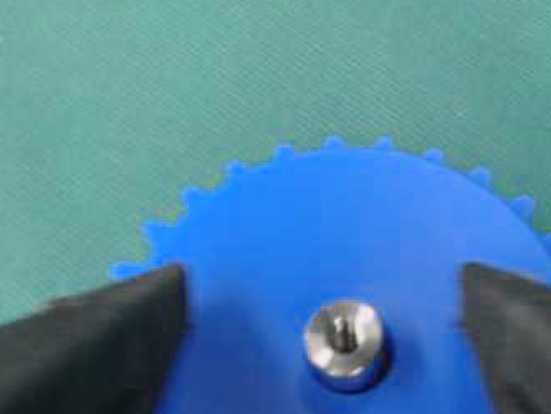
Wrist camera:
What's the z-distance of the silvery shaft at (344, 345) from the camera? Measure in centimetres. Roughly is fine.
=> 15 cm
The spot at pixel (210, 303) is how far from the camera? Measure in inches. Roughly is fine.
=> 6 in
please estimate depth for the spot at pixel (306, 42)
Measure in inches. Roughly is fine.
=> 9 in
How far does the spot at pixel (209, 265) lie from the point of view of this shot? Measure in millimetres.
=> 160 mm
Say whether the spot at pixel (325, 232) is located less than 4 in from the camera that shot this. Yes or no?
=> No
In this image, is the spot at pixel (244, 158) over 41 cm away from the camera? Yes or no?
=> No
